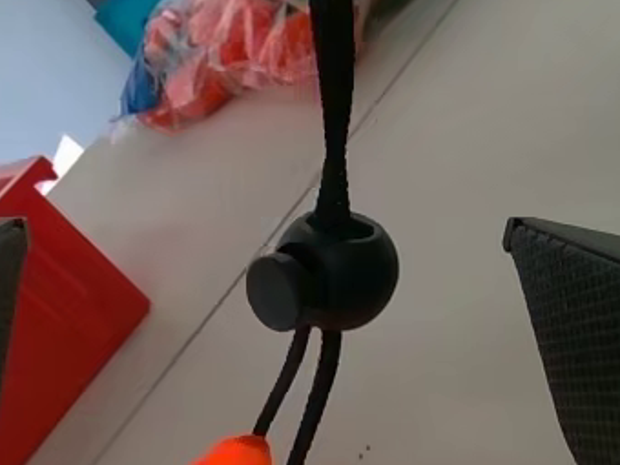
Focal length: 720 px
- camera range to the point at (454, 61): 28.4 cm.
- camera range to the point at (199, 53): 41.7 cm.
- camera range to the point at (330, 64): 10.9 cm.
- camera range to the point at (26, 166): 27.2 cm.
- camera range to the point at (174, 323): 28.1 cm.
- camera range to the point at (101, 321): 29.3 cm.
